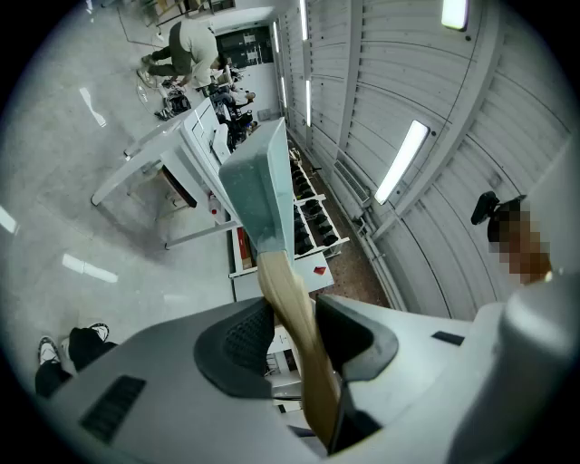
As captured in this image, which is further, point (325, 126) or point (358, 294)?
point (325, 126)

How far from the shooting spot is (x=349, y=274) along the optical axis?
2.571m

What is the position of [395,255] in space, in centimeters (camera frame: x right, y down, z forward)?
(200.9, 47.1, 225.9)

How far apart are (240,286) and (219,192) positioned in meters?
1.757

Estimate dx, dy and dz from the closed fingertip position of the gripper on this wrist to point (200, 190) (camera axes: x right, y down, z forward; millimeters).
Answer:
(-616, -322, 688)

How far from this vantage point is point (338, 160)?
2922 mm

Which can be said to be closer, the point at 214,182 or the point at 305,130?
the point at 214,182

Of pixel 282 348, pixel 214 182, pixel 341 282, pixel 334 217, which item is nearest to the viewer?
pixel 214 182

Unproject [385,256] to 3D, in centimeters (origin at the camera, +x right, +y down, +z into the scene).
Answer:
(197.2, 54.9, 252.5)

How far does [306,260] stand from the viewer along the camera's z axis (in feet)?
7.031

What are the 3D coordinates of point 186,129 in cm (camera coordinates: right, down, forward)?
(-38.6, -37.3, 35.7)

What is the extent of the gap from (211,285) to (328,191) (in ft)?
10.864

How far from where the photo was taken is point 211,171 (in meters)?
0.556

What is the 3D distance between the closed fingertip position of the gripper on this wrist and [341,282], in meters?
2.769

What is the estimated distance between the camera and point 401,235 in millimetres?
2039

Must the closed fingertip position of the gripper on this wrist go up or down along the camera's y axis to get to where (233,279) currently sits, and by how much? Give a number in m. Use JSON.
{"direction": "down", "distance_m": 0.745}

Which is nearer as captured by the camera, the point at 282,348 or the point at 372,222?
the point at 282,348

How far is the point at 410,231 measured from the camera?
1.800m

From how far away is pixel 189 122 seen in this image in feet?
1.255

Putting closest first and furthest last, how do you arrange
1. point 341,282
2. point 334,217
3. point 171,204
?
point 171,204, point 341,282, point 334,217

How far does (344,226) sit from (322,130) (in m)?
2.857

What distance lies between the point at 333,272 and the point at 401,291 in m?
1.515

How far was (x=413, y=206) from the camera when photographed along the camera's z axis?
5.369 feet

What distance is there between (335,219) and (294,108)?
478.8 cm

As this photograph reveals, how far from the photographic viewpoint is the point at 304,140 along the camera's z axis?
4593 millimetres

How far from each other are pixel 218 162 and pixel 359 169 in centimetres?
249.5

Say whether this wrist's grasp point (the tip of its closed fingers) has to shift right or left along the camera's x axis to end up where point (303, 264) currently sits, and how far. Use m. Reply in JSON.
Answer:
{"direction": "right", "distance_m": 0.173}
